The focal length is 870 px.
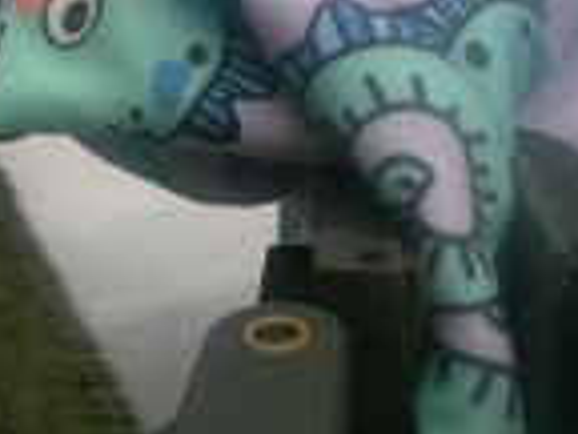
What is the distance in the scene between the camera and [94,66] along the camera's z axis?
9.9cm

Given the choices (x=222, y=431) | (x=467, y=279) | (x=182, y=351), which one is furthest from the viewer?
(x=182, y=351)

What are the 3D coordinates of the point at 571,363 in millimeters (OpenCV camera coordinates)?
(27, 14, 81)

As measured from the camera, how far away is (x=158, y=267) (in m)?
0.35

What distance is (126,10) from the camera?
97mm

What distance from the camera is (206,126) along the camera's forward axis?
0.10 metres

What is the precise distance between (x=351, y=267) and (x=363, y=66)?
0.069ft

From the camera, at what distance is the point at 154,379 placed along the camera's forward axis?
1.011ft

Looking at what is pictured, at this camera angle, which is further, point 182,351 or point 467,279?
point 182,351

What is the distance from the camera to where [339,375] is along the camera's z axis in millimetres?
70

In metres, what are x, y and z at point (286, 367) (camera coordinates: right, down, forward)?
(0.000, 0.012, 0.071)

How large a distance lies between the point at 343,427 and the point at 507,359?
0.03 metres

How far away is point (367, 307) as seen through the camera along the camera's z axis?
0.270 feet

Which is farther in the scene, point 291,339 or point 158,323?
point 158,323

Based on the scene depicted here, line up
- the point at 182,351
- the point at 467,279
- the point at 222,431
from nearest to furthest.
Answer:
the point at 222,431
the point at 467,279
the point at 182,351

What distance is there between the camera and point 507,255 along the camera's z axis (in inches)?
3.67

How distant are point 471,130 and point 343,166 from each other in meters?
0.02

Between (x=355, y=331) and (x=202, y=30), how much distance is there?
37 millimetres

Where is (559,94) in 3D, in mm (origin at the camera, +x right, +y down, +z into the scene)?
(39, -18, 123)

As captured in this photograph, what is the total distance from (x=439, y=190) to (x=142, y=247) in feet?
0.91

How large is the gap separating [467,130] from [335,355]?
3.0 centimetres

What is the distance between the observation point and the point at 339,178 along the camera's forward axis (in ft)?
0.32
